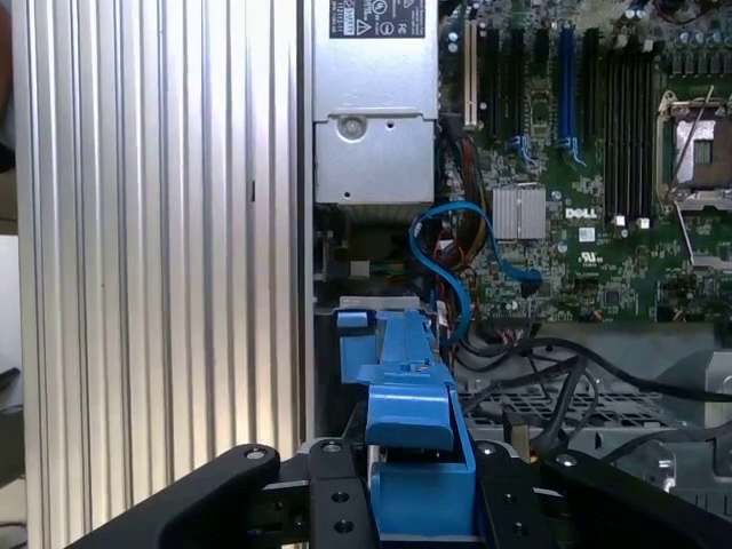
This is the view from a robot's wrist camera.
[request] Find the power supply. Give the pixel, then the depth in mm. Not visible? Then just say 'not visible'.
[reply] (x=372, y=127), 238 millimeters
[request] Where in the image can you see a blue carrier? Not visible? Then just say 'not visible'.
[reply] (x=412, y=424)
